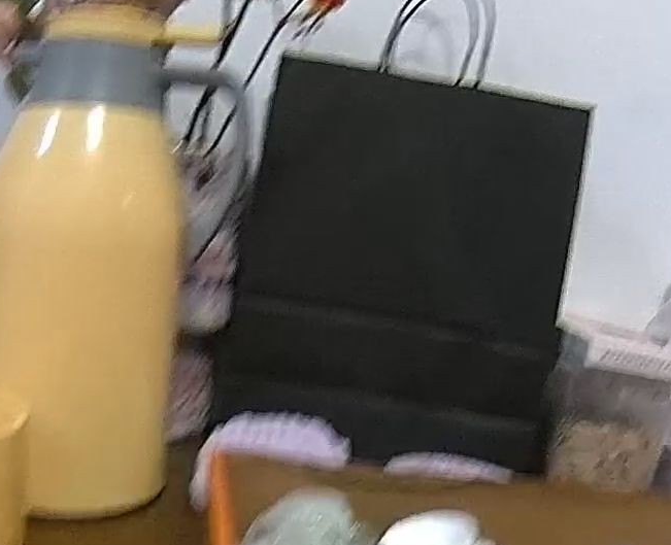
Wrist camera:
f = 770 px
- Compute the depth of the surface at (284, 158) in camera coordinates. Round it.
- 59 centimetres
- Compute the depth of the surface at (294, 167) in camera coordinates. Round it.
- 59 centimetres
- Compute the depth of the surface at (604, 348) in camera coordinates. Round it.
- 54 centimetres
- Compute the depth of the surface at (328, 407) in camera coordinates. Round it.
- 59 centimetres
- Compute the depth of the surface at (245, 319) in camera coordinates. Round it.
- 59 centimetres
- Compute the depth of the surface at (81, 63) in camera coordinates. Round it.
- 43 centimetres
